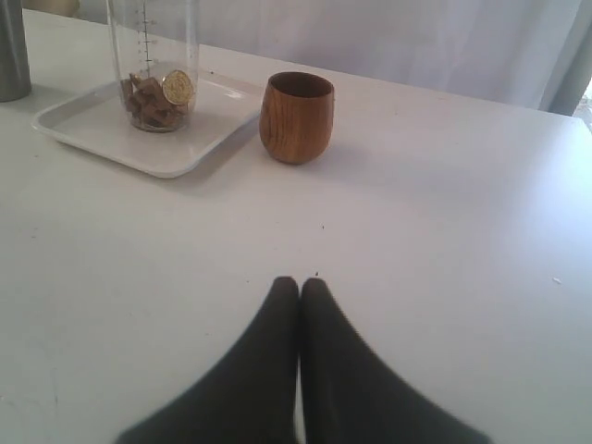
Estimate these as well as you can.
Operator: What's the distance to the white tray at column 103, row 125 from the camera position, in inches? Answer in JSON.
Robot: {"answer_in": 19.5}
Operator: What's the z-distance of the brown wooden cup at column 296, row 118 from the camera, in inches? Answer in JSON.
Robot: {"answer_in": 16.7}
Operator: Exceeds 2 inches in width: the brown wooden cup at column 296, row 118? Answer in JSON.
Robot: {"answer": true}
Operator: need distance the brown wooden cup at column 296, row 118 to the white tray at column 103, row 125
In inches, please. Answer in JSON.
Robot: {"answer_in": 8.6}
